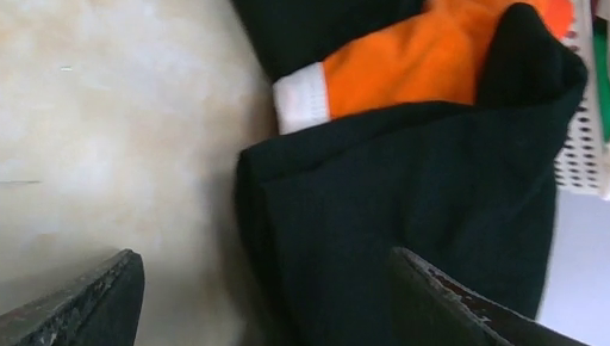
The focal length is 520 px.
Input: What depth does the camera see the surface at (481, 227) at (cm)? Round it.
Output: 20 cm
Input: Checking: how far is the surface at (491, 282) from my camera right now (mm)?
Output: 212 mm
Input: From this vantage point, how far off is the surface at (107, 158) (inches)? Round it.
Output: 6 in
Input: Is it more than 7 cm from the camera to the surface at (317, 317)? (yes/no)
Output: yes
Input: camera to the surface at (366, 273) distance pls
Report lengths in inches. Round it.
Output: 7 in
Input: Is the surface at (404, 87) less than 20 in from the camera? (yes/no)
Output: yes
